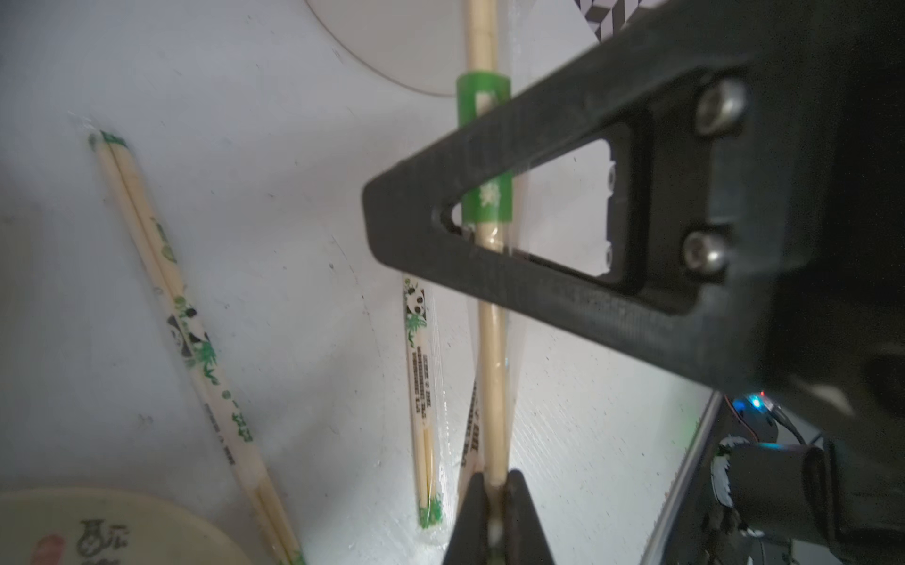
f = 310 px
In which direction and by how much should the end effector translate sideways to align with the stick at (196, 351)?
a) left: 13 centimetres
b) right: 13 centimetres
a
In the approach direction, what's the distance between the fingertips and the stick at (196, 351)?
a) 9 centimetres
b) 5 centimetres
b
